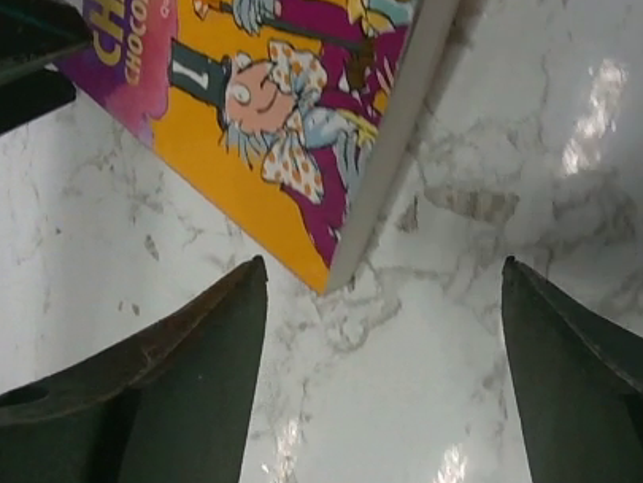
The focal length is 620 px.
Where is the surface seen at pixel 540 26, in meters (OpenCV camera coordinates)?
(0.051, -0.050, 0.137)

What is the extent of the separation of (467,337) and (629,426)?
101 mm

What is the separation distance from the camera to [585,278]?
5.66 inches

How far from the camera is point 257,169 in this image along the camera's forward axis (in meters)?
0.189

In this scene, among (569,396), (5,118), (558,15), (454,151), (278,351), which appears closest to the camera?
(569,396)

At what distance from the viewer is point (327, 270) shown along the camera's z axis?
0.592 feet

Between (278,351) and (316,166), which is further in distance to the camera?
(278,351)

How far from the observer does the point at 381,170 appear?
16.6 centimetres

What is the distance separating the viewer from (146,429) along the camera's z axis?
0.081m

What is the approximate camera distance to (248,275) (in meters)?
0.136

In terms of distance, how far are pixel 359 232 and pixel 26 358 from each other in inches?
10.30

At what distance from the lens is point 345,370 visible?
20.4 centimetres

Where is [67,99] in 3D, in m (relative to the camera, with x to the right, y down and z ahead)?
(-0.106, -0.060, 0.268)

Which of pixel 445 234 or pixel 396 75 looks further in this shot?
pixel 445 234

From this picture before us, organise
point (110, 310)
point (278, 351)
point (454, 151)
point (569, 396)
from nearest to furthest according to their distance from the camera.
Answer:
1. point (569, 396)
2. point (454, 151)
3. point (278, 351)
4. point (110, 310)

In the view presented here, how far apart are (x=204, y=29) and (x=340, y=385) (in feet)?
0.392

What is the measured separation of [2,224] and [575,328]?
329 millimetres

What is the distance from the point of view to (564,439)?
0.316 feet

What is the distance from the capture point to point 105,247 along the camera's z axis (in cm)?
28.5

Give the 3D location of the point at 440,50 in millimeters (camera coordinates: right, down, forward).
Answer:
(29, -47, 149)

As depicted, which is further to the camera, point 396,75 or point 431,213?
point 431,213

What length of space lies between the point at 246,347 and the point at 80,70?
0.160 meters

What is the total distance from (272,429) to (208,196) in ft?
0.293
